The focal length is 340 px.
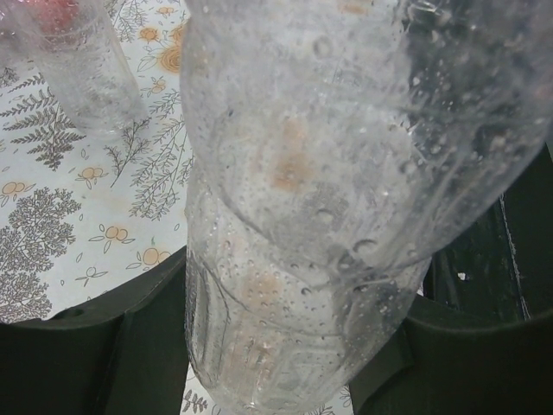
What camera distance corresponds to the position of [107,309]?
3.00 inches

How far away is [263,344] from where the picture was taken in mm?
87

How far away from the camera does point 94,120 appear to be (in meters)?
0.273

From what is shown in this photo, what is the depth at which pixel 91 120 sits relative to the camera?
27.2cm

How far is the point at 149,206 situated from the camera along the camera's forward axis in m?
0.263

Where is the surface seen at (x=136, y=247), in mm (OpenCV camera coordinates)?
(-97, 27, 246)

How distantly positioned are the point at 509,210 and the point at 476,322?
10.10 inches

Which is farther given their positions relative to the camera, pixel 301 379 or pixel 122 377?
pixel 301 379

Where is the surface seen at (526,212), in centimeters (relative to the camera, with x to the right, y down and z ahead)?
(21.1, 0.1, 27.5)

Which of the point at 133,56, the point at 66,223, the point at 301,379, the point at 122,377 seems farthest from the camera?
the point at 133,56

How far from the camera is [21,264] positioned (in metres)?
0.236

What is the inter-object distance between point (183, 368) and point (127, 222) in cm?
16.8

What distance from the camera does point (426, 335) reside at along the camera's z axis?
0.214ft

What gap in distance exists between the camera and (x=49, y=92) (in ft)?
1.044

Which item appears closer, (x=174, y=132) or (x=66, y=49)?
(x=66, y=49)

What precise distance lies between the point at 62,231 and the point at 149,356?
207mm

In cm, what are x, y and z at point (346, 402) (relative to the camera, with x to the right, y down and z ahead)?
(4.6, 11.7, 20.4)

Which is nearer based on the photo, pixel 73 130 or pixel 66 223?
pixel 66 223

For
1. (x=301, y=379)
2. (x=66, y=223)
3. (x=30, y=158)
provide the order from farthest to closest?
1. (x=30, y=158)
2. (x=66, y=223)
3. (x=301, y=379)

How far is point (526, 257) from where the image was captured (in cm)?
25.6

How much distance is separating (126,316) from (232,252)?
0.027 meters

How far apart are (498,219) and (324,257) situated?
0.260m

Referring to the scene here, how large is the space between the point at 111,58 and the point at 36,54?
0.152 feet
